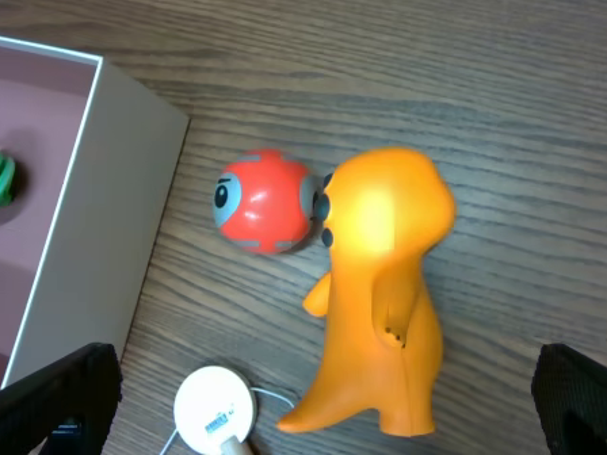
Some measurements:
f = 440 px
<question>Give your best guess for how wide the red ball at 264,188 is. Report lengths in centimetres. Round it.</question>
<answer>Approximately 5 cm.</answer>
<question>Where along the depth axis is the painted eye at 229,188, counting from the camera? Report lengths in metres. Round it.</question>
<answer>Its depth is about 0.23 m.</answer>
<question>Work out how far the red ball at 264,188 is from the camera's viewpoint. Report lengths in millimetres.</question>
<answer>Looks like 225 mm.</answer>
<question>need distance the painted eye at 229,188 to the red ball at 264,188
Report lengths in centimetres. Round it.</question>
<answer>Approximately 2 cm.</answer>
